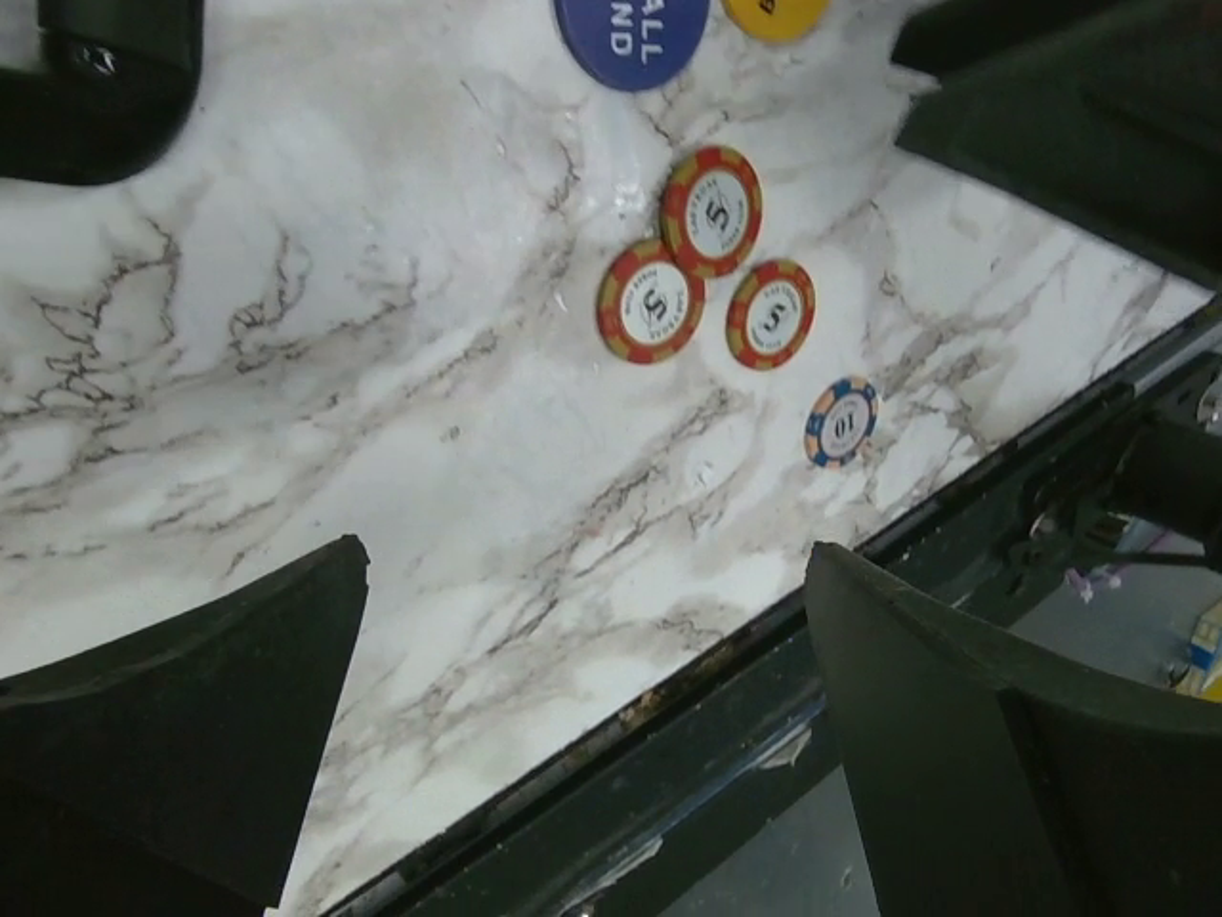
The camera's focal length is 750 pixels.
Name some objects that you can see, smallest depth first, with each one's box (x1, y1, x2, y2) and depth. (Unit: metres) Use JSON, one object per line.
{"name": "blue poker chip", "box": [554, 0, 710, 92], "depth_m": 0.201}
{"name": "red poker chip", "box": [661, 145, 764, 279], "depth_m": 0.234}
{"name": "red poker chip", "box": [598, 239, 705, 365], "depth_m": 0.238}
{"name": "red poker chip", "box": [726, 260, 817, 371], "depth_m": 0.268}
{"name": "blue poker chip", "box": [804, 376, 880, 468], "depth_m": 0.311}

